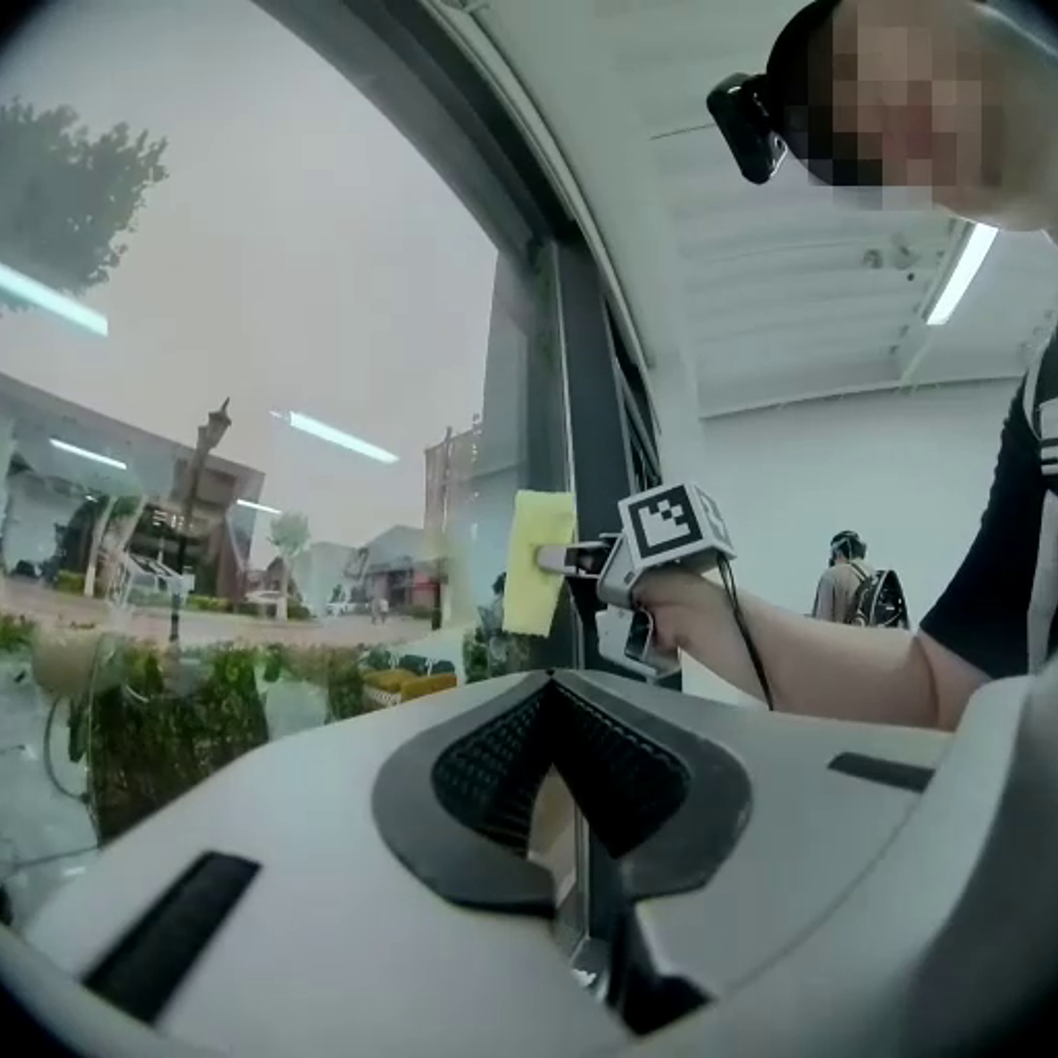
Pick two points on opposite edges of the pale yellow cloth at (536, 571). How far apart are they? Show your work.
True span ~ 16.0 cm
Edge pixels: (527, 633), (549, 492)
Apparent span = sqrt((549 - 527)**2 + (633 - 492)**2) = 143 px
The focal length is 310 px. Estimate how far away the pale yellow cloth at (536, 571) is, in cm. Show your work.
Depth = focal length * true span / apparent span = 310 * 16.0 / 143 = 34.7 cm
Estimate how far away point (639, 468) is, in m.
1.194
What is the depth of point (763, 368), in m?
1.961
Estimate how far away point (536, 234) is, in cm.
94.4
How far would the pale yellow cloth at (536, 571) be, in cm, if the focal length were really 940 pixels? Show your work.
Depth = focal length * true span / apparent span = 940 * 16.0 / 143 = 105.2 cm
